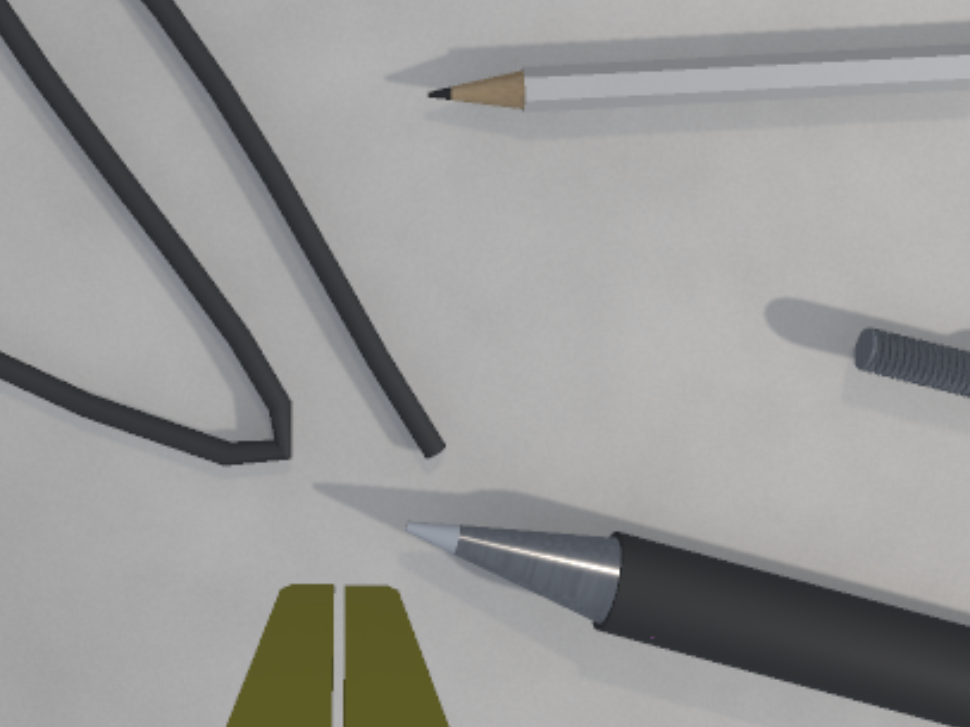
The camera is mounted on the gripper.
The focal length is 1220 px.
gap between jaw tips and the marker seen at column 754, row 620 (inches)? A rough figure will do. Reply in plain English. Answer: Right now, the marker seen at column 754, row 620 is 4 in from the gripper tips.
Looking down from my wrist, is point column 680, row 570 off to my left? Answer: no
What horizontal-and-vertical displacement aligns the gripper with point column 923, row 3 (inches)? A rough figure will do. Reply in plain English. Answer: The lateral and vertical move bringing the gripper in line with point column 923, row 3 is 4 in to the right and 1 in up.
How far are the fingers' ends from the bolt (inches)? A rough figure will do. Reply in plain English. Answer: Right now, the bolt is 5 in from the gripper tips.
